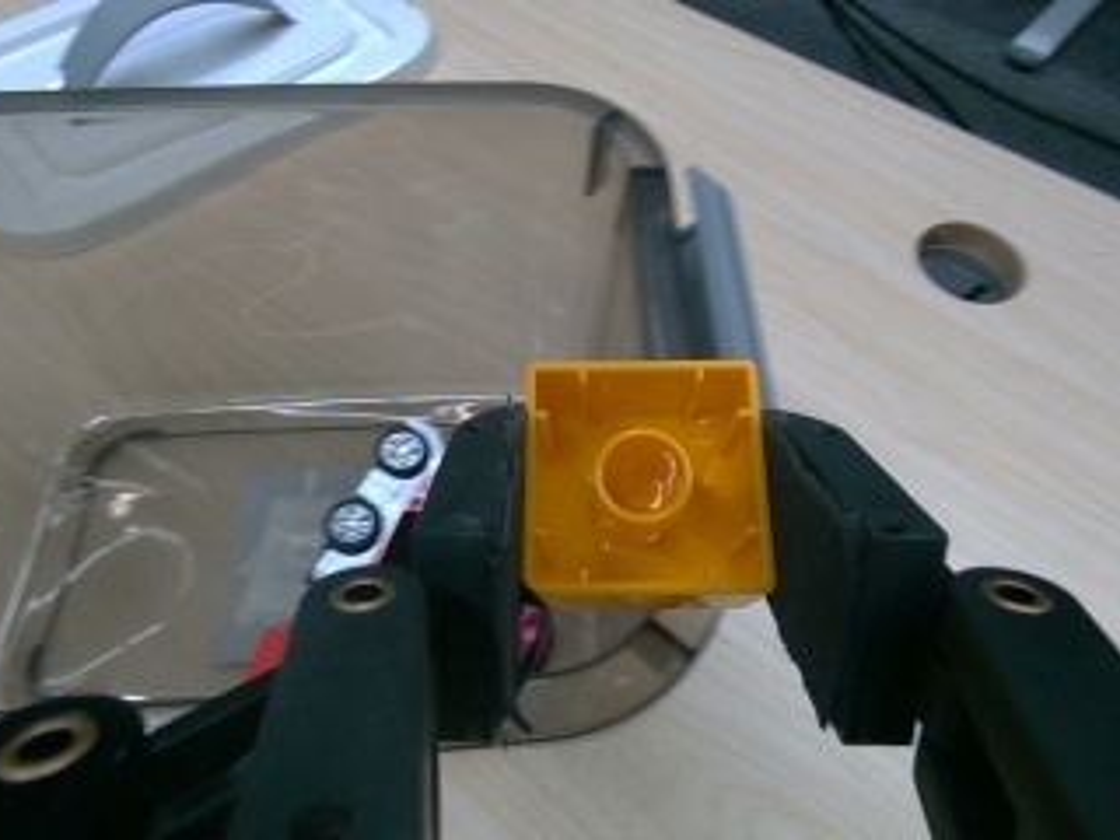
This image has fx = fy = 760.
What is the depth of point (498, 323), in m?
0.28
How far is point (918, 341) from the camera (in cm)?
32.5
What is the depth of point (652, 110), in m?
0.40
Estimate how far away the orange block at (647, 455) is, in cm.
10.2
